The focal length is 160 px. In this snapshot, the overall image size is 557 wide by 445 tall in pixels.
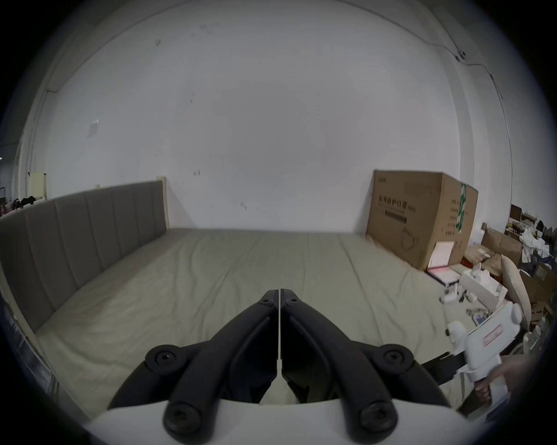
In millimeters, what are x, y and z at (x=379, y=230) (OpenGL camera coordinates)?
(701, -50, -1008)

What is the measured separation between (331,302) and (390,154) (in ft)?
3.961

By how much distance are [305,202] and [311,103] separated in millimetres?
707

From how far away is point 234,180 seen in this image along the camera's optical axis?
3.404 feet

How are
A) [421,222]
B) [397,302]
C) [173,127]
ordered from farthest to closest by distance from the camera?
1. [173,127]
2. [421,222]
3. [397,302]

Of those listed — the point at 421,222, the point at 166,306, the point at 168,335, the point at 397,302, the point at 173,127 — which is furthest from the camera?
the point at 173,127

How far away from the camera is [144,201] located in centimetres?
76.5

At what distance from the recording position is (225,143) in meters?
0.968

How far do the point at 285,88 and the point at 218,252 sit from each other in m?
1.124

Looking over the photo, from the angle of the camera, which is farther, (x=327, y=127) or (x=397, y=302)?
(x=327, y=127)

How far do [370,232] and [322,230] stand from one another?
15.05 inches

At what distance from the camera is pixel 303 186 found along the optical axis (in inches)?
42.31

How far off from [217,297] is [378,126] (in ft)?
4.768

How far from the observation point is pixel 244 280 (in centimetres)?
55.2

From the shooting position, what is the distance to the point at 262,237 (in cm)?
100.2

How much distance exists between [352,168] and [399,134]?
57.7 cm

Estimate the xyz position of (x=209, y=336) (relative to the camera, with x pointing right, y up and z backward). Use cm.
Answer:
(-16.4, -26.8, -30.6)

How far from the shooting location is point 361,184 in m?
1.094

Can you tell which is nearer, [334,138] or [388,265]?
[388,265]

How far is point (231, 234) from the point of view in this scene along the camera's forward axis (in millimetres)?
1012

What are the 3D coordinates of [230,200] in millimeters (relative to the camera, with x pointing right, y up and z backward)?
(-324, 152, -1070)

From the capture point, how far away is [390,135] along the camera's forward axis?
3.243 ft

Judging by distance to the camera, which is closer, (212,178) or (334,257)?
(334,257)
